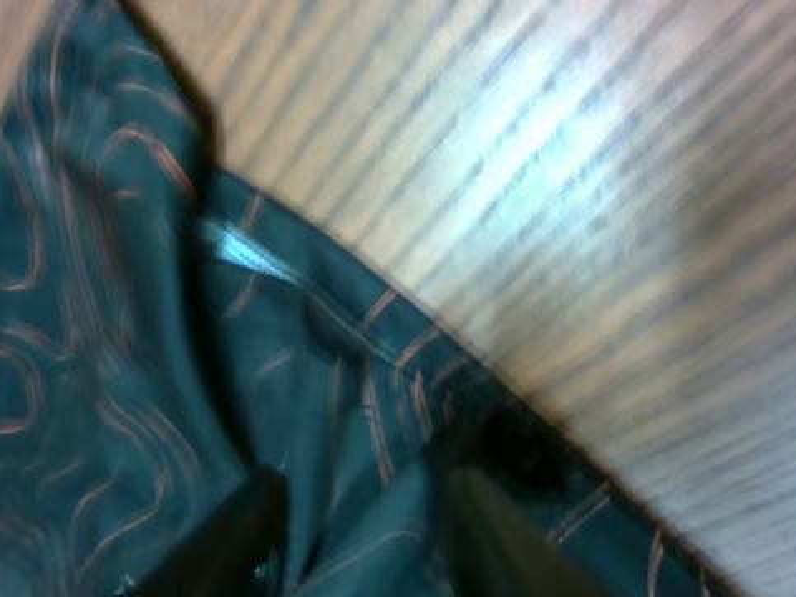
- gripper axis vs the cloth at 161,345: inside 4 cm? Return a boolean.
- False
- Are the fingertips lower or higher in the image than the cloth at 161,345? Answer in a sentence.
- The fingertips are lower in the image.
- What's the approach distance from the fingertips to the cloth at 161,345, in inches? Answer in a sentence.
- The cloth at 161,345 lies ahead of the gripper tips, along the gripper axis, by 3.3 in.
